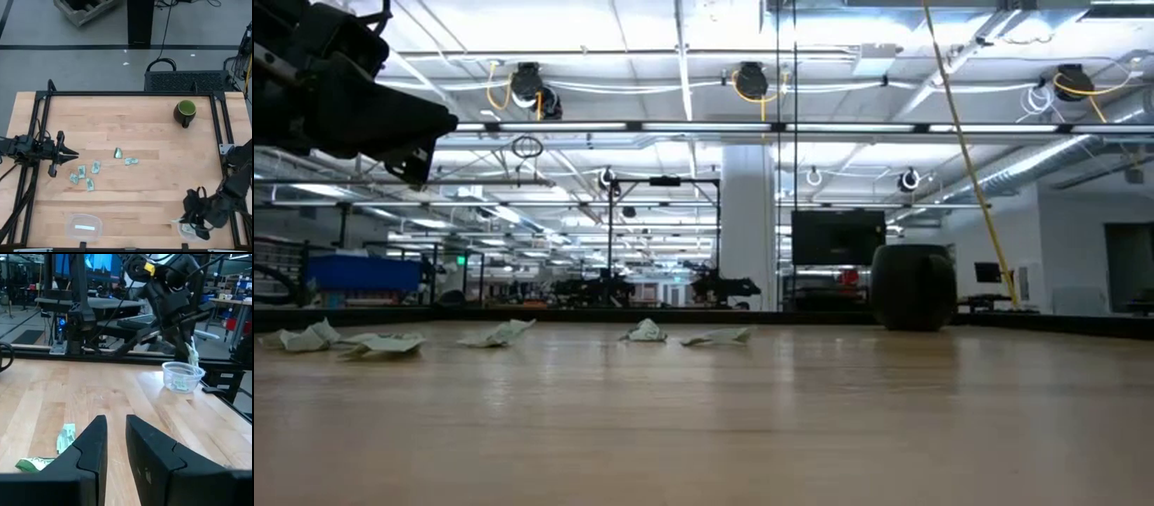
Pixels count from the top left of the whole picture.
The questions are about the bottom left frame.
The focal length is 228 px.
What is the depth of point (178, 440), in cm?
39.1
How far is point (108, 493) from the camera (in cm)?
28.2
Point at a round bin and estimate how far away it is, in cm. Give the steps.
Location: (183, 376)
Opposite edges: (163, 375), (201, 379)
Span in pixels = √((201 − 163)² + (379 − 375)²) = 38 px
True span ≈ 9.3 cm
Depth = focal length × true span ÷ span in pixels = 228 × 9.3 ÷ 38 = 55.8 cm
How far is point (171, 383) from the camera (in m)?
0.585
